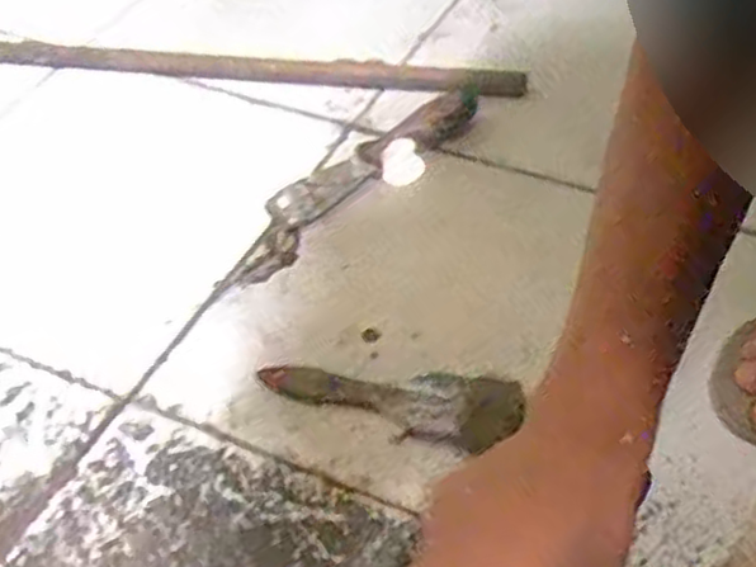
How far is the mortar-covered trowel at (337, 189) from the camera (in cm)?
68.4
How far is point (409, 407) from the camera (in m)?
0.550
